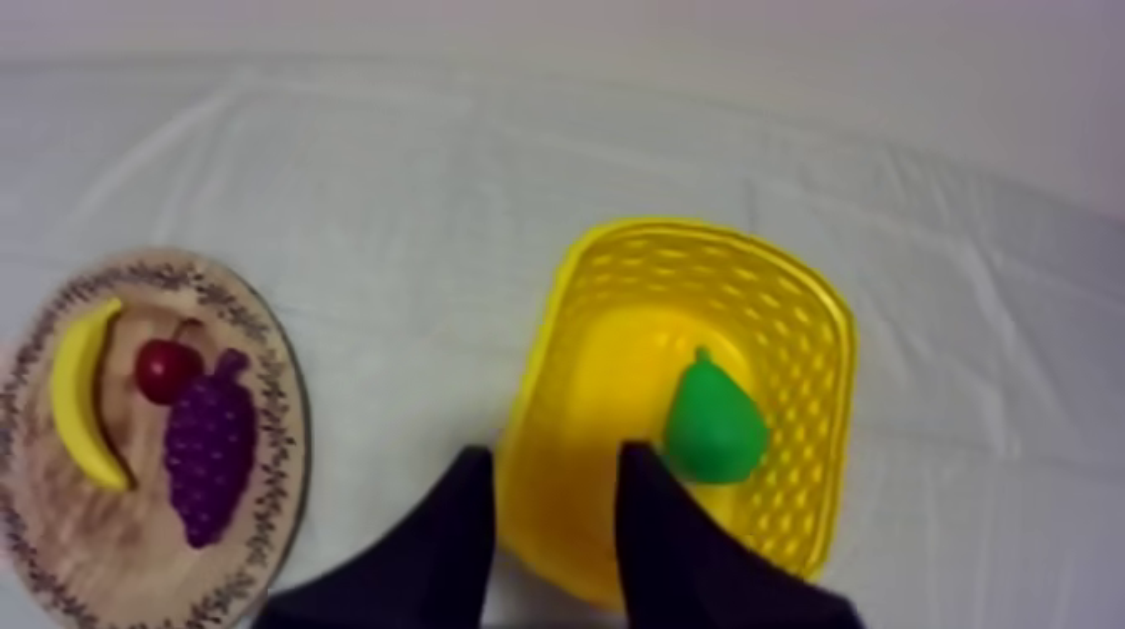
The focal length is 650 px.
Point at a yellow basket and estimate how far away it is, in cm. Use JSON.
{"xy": [673, 286], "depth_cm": 42.7}
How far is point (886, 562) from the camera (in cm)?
40.1
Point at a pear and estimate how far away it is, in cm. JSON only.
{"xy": [717, 434], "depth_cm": 38.4}
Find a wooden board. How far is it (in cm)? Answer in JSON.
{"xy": [114, 572], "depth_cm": 34.9}
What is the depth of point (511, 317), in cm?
44.2
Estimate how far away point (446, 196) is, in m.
0.467
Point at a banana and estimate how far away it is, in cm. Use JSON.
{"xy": [84, 337], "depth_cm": 38.0}
